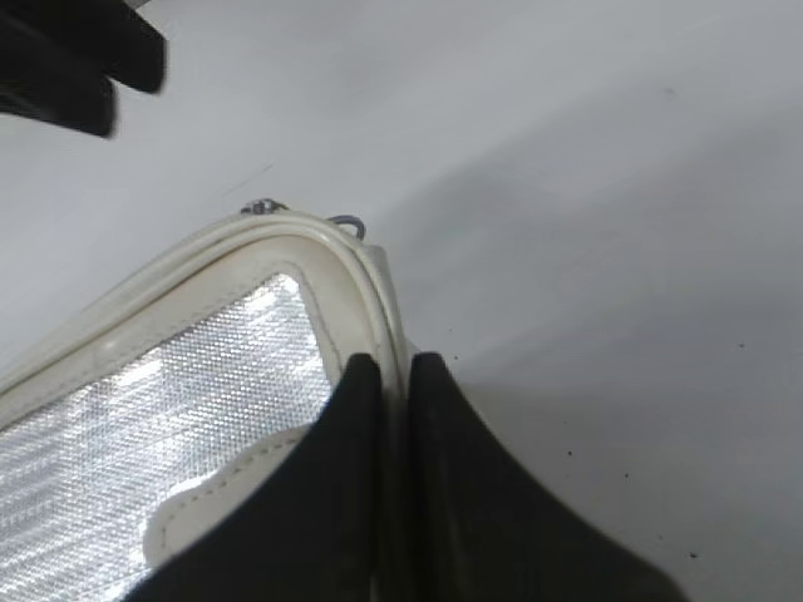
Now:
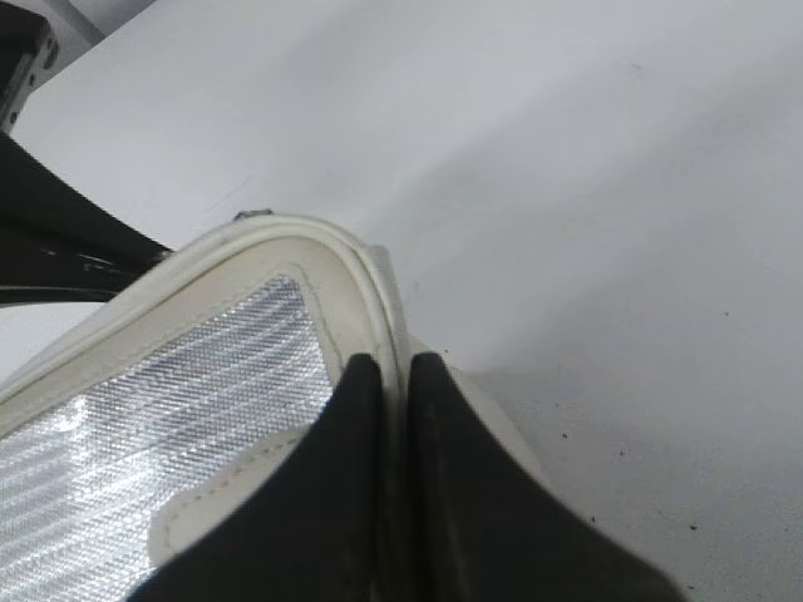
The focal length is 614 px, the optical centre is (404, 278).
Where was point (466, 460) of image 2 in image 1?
on the gripper
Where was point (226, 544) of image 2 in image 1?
on the gripper
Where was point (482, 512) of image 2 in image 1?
on the gripper
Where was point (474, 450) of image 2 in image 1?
on the gripper
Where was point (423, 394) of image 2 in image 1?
on the gripper
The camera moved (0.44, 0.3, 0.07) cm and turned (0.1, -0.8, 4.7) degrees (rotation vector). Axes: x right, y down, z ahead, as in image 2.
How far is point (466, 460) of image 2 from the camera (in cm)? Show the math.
Match in image 1: it moves with the camera, so can't triangulate
Depth ≈ 8.2 cm
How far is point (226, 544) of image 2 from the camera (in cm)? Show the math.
Match in image 1: it moves with the camera, so can't triangulate
Depth ≈ 6.4 cm
